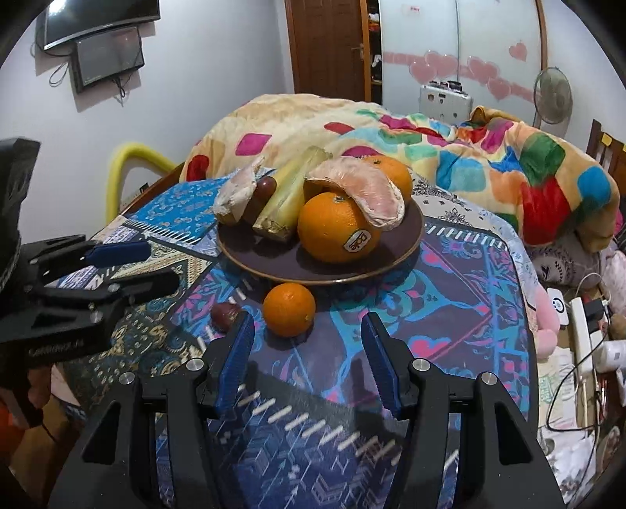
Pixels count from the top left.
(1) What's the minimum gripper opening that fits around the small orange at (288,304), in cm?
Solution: It's about 3.1 centimeters across.
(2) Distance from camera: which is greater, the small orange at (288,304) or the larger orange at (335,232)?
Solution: My answer is the larger orange.
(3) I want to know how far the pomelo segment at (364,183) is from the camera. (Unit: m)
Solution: The pomelo segment at (364,183) sits about 0.159 meters away.
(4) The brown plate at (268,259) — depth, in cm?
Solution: The depth is 19.4 centimeters.
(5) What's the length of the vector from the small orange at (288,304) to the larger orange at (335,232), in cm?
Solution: My estimate is 5.6 centimeters.
